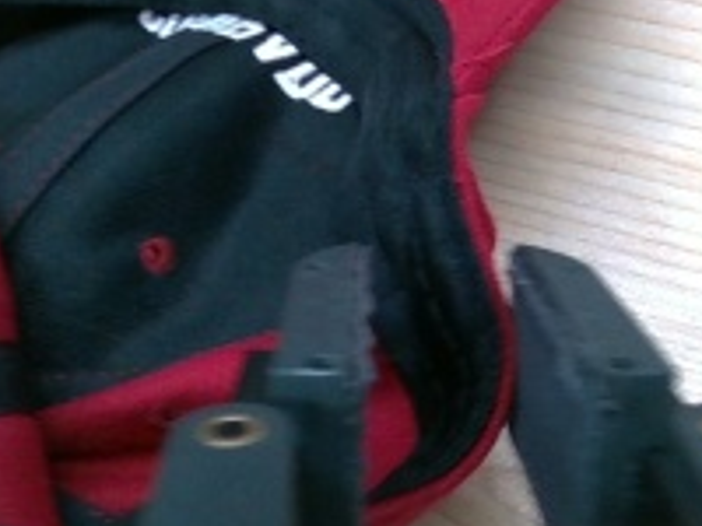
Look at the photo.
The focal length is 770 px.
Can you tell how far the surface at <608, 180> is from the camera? 16.6 centimetres
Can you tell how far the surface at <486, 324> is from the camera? 10.5 centimetres
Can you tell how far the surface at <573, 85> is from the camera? 18.0 centimetres
